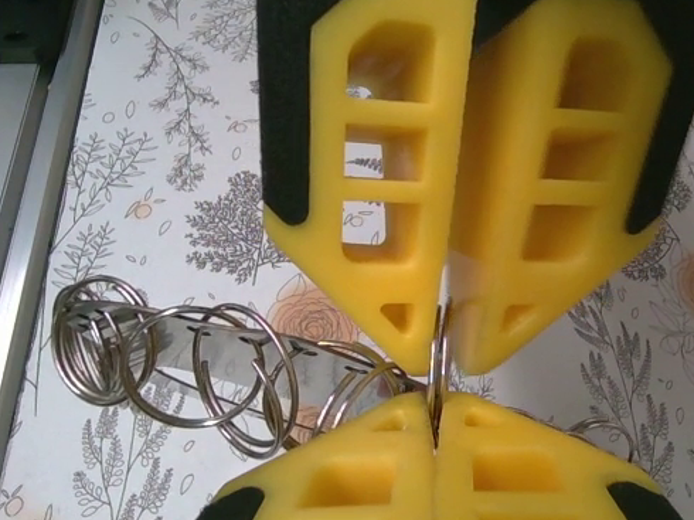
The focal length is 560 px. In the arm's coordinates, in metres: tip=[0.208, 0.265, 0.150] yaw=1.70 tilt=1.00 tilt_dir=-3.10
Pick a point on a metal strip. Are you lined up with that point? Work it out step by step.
Metal strip: pixel (12, 330)
Going straight down, the gripper lands at: (379, 497)
Offset right in the image: about -0.154 m
Offset up in the image: about 0.060 m
Image right, in the arm's axes = (cos(yaw), sin(yaw)) = (cos(1.70), sin(1.70)) = (-0.129, 0.992)
Image up, in the arm's axes = (-sin(yaw), cos(yaw)) = (-0.992, -0.129)
Move = offset right * image right + offset up * image up = -0.154 * (-0.129, 0.992) + 0.060 * (-0.992, -0.129) = (-0.040, -0.161) m
Goal = tip + move = (0.208, 0.265) + (-0.040, -0.161) = (0.168, 0.104) m
Length of the move = sqrt((-0.040)^2 + (-0.161)^2) = 0.166 m
Lined up (within 0.02 m)? 0.166 >= 0.02, so no
